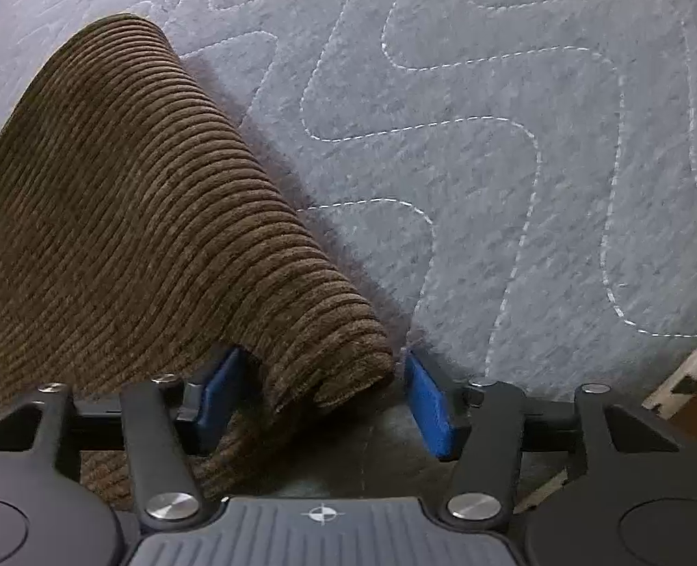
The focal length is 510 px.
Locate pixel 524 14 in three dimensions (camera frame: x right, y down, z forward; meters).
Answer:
(0.094, -0.138, 0.229)

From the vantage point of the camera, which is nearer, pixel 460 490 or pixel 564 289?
pixel 460 490

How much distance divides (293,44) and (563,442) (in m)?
0.274

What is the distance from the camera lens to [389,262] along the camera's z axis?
0.658 feet

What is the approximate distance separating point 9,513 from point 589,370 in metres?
0.162

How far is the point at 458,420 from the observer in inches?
3.66

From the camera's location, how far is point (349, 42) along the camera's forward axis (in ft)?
0.883

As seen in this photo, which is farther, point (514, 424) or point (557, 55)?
point (557, 55)

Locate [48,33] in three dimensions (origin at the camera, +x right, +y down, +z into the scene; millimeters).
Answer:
(-335, -273, 447)

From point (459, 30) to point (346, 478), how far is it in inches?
8.74

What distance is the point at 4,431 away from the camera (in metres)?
0.076

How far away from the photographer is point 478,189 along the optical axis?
0.198 m

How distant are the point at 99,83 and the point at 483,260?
175mm

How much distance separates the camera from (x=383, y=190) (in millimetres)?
218

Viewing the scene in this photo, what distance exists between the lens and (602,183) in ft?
0.585

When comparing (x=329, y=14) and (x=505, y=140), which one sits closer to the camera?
(x=505, y=140)

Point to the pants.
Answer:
(139, 218)

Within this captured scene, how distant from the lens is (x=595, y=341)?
0.158m
